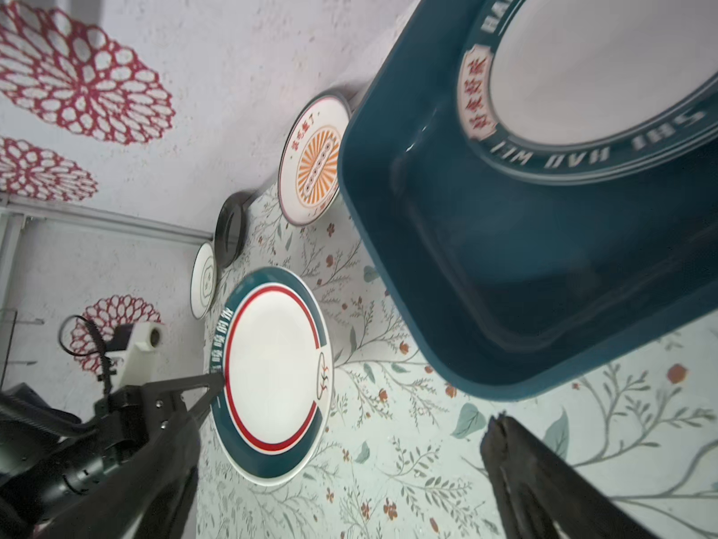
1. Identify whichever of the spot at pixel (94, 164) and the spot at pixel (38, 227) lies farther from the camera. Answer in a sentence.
The spot at pixel (38, 227) is deeper.
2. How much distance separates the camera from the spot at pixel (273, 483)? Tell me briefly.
Approximately 24.5 cm.
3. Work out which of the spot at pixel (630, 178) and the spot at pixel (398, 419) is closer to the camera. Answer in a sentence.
The spot at pixel (630, 178) is closer.
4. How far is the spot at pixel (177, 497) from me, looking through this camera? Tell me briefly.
Estimated at 8.3 cm.
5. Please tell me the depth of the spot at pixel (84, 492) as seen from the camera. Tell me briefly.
27.6 cm, roughly.
